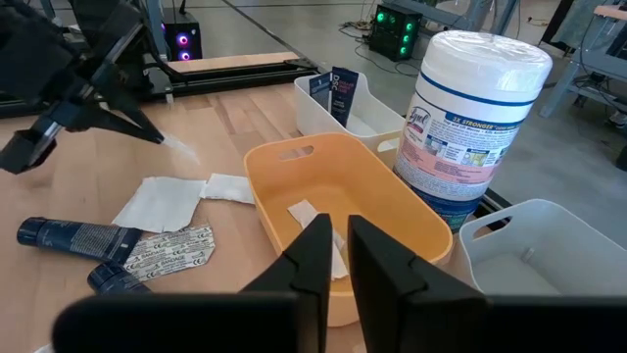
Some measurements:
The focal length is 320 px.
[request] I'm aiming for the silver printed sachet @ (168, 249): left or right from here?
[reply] left
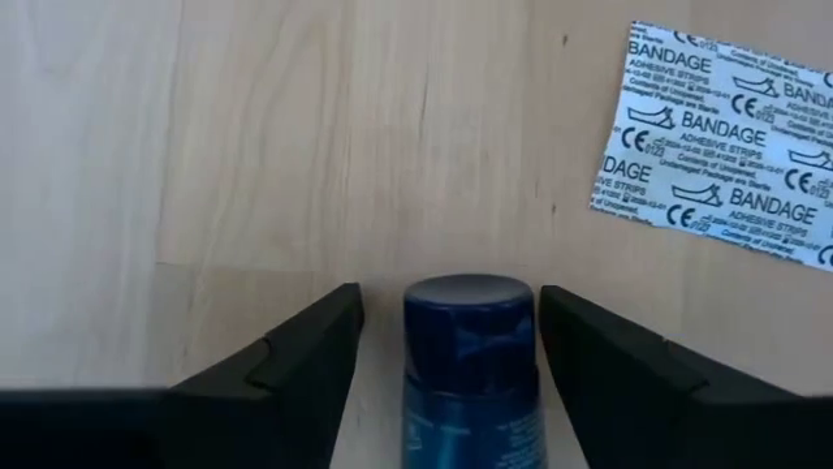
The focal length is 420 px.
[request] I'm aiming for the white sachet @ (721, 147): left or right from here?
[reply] right
